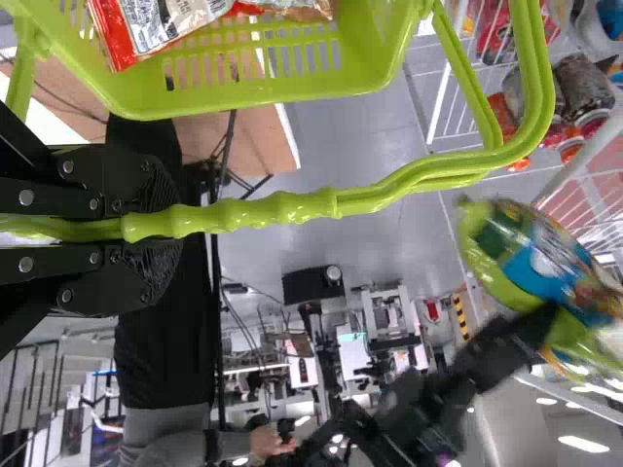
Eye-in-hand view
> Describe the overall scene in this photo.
A black gripper holds the handle of a lime green plastic basket containing packaged items, while another dark robotic arm holds a colourful bag near white wire shelves stocked with goods. The view is turned on its side or upside down, with a grey floor, equipment and part of a person visible in the background.
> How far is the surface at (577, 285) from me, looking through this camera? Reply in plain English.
27.8 centimeters or so.
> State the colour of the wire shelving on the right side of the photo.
The wire shelving is white.
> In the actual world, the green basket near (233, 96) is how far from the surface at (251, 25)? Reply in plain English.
That's roughly 6.9 centimeters.
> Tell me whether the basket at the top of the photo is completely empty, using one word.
No
